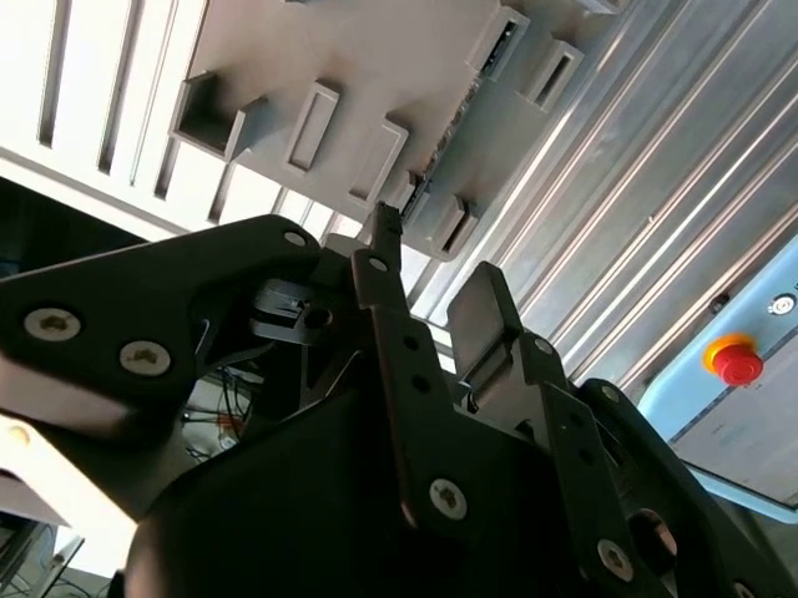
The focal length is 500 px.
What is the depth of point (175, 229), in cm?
36.7
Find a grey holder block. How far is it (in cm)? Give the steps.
Pixel: (201, 125)
Edge pixels: (179, 98), (260, 136)
Apparent size = sqrt((260 - 179)^2 + (136 - 98)^2) = 89 px
Real size: about 5.7 cm
Distance = focal length * real size / apparent size = 500 * 5.7 / 89 = 32.0 cm
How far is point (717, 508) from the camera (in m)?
0.098
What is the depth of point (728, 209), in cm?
34.1
